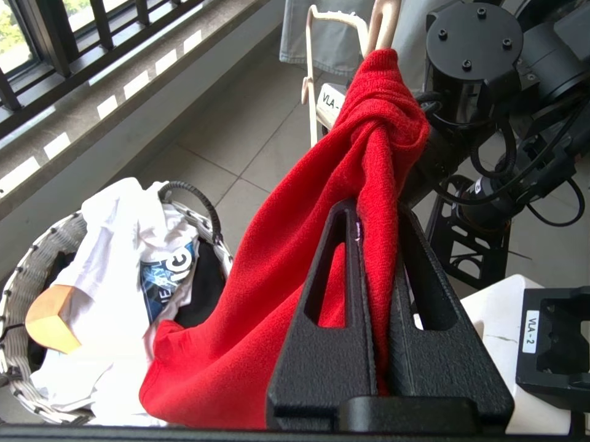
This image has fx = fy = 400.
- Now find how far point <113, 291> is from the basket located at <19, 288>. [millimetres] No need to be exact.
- Approximately 138 millimeters.
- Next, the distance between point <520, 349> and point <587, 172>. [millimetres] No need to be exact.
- Approximately 1558 millimeters.
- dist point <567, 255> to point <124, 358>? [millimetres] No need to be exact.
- Approximately 1411 millimeters.
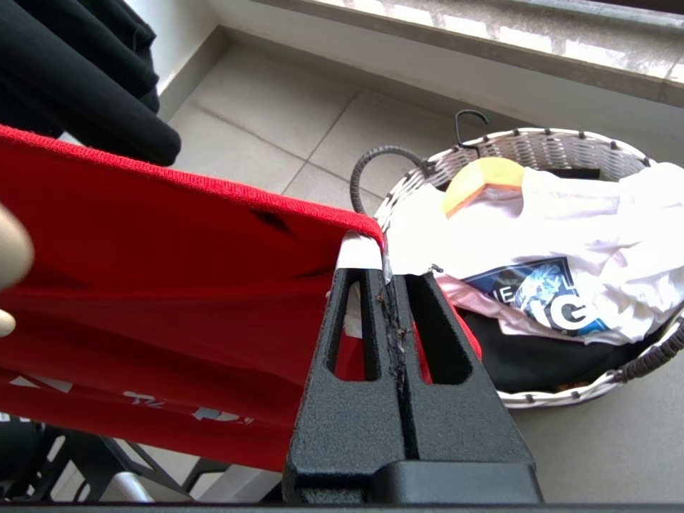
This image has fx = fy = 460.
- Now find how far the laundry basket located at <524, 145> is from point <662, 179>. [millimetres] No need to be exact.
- Approximately 173 millimeters.
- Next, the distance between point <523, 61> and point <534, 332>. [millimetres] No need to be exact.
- Approximately 470 millimeters.
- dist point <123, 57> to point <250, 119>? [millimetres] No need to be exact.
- Approximately 842 millimeters.
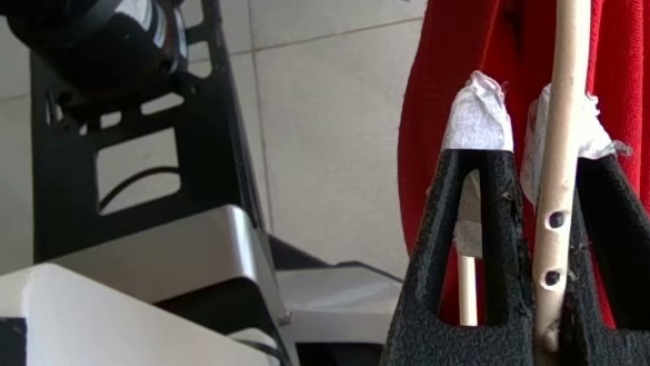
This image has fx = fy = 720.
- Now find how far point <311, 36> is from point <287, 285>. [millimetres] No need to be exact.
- Approximately 570 millimeters.
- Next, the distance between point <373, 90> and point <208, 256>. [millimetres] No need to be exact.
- Approximately 684 millimeters.
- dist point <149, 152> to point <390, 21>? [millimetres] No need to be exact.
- Approximately 708 millimeters.
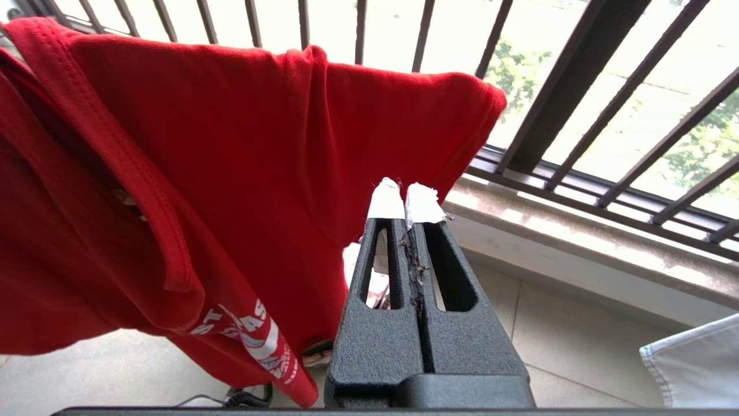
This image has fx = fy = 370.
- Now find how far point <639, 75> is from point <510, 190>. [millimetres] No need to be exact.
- Approximately 385 millimeters.
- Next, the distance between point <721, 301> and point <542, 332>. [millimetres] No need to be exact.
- Approximately 412 millimeters.
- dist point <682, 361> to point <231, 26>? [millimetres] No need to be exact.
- Approximately 1143 millimeters.
